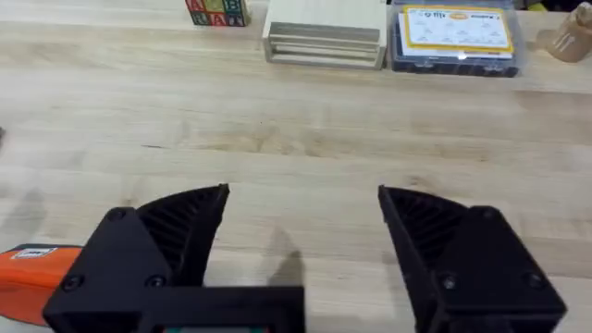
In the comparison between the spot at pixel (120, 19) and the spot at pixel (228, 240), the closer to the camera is the spot at pixel (228, 240).
